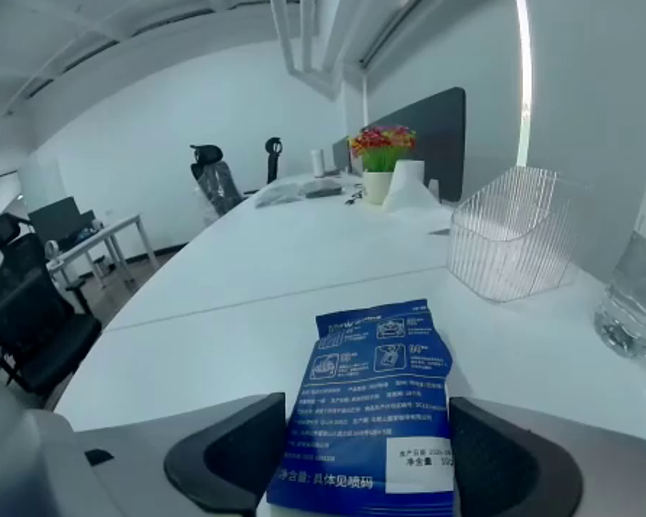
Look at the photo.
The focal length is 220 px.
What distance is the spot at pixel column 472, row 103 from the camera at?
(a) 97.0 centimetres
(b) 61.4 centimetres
(b) 61.4 centimetres

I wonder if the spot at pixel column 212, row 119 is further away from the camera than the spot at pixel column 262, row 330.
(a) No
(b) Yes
(b) Yes

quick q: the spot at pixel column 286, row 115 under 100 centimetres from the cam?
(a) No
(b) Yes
(a) No

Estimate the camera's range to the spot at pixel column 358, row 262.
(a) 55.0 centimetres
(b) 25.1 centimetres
(b) 25.1 centimetres

